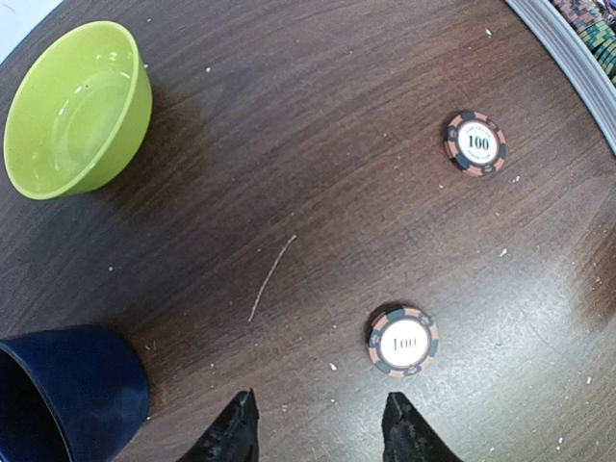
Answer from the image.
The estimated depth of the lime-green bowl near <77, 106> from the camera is 17.3 centimeters.
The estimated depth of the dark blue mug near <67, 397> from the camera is 10.3 centimeters.
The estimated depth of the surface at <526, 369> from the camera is 17.0 centimeters.
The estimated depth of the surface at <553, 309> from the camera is 17.1 centimeters.
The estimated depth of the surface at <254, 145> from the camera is 18.1 centimeters.
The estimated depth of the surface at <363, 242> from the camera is 17.7 centimeters.
